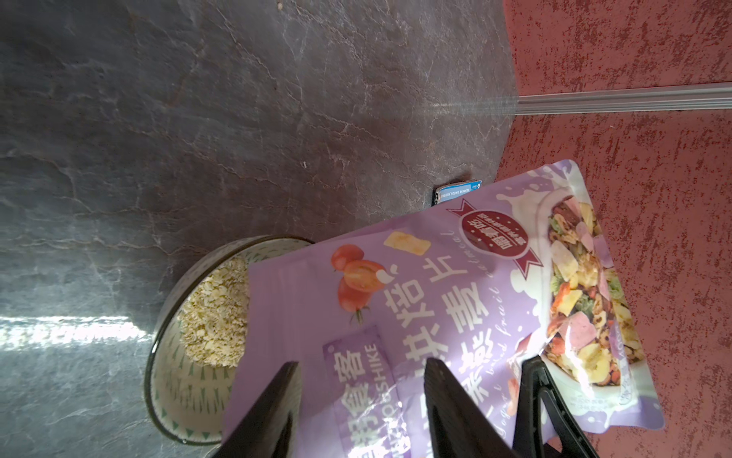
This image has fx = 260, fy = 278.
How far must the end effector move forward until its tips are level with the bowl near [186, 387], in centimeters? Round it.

3

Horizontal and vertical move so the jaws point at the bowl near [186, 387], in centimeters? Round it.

left 10, down 5

